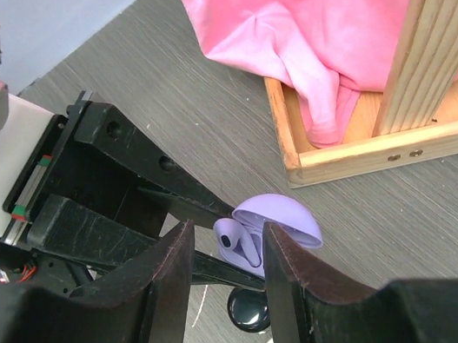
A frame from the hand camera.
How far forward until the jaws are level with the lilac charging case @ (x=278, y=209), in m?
0.014 meters.

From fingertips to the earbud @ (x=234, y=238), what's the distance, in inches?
0.8 inches.

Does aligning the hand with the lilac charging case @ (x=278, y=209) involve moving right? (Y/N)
Y.

